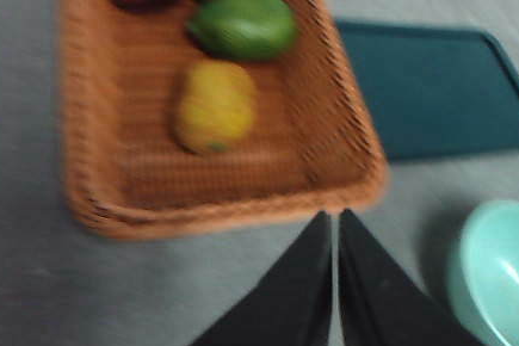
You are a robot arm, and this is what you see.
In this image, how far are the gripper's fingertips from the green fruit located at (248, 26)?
That's about 303 mm.
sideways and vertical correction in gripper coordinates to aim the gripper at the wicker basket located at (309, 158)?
The in-plane displacement from the gripper axis to the wicker basket located at (309, 158) amounts to 21 mm to the left and 117 mm down.
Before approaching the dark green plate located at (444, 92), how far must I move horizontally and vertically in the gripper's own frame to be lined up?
In the end effector's frame, pointing the fingers straight at the dark green plate located at (444, 92) calls for a shift of 108 mm to the right and 116 mm down.
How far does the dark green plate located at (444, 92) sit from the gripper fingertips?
It's 436 mm.
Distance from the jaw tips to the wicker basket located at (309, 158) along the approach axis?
Roughly 263 mm ahead of the tips.
